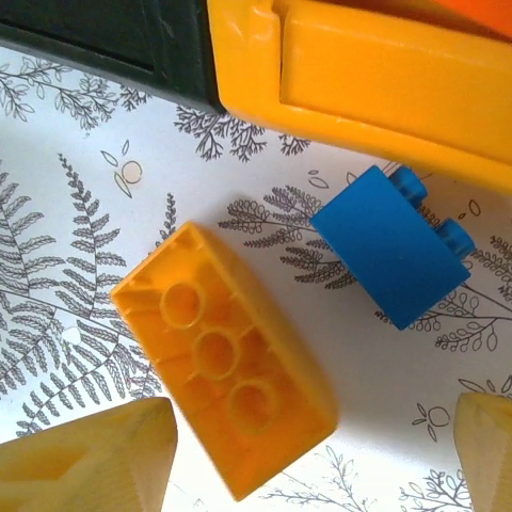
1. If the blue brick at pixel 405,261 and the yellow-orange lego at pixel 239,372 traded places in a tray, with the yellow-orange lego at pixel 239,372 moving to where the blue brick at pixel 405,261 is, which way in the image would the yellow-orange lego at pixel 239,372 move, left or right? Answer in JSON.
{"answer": "right"}
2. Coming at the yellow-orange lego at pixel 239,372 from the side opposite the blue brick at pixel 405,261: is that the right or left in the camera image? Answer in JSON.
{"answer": "left"}
